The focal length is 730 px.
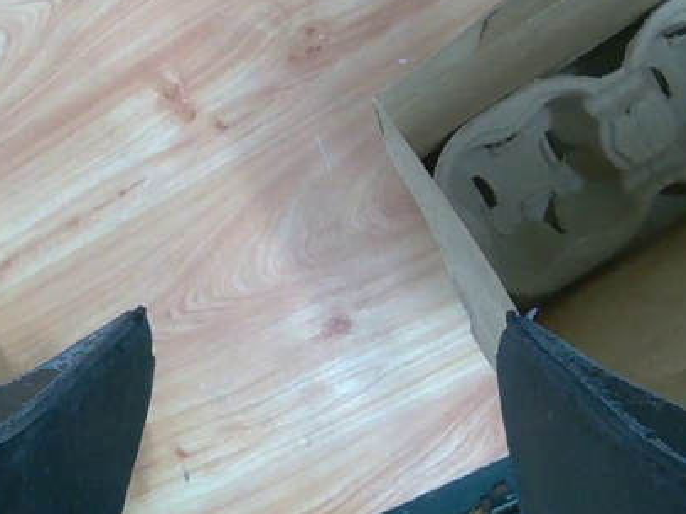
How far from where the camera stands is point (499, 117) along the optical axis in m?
0.353

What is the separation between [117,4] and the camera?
1.465 ft

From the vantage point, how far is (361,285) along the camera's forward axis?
1.448 ft

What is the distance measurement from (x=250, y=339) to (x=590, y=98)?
0.241 meters

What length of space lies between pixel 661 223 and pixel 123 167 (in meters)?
0.318

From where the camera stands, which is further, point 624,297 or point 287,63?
point 287,63

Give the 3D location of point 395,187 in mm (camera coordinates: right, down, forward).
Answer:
(31, -41, 434)

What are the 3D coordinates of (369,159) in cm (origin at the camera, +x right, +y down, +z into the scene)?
(1.6, -5.9, 43.5)

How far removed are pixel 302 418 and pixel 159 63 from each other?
0.237 m

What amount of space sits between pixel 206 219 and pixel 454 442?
203 millimetres

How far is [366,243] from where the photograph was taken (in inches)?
17.28

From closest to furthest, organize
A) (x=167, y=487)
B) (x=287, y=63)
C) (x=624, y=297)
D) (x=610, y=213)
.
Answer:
(x=624, y=297) → (x=610, y=213) → (x=287, y=63) → (x=167, y=487)

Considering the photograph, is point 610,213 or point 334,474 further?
point 334,474

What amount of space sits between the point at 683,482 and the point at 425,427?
37.9 centimetres

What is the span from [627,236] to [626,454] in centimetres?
32.9

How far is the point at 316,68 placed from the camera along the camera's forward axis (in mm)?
434

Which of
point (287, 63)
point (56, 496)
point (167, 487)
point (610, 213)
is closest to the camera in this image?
point (56, 496)

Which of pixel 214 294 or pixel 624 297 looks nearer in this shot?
pixel 624 297

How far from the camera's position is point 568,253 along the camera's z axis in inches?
15.79

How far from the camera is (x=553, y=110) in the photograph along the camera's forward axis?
1.263ft

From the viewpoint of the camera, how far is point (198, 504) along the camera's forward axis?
46.7 centimetres

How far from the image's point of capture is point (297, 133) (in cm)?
43.9

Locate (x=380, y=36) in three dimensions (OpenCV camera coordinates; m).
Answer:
(0.022, -0.131, 0.428)
